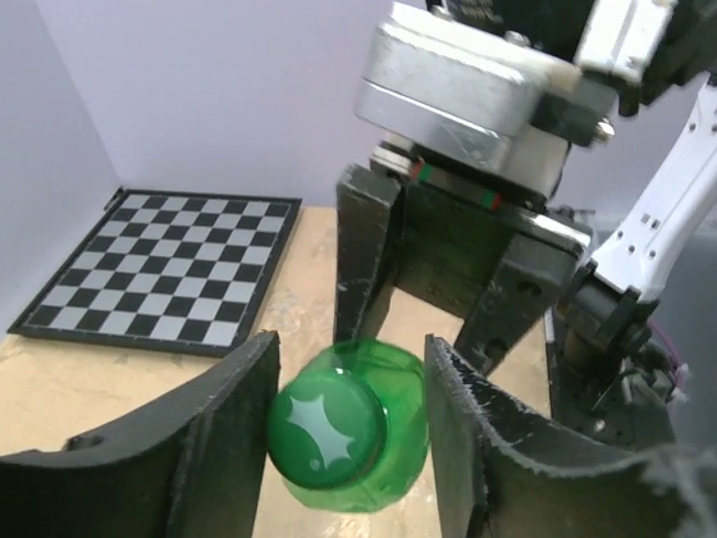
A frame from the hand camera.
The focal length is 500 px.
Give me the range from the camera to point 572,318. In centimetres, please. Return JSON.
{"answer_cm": 49.8}
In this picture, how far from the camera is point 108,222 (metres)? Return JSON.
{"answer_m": 0.809}
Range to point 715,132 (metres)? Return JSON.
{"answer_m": 0.401}
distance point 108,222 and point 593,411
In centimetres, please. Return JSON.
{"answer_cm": 74.8}
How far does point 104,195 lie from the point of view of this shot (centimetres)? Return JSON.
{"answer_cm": 89.3}
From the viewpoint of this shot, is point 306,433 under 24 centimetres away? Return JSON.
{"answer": true}
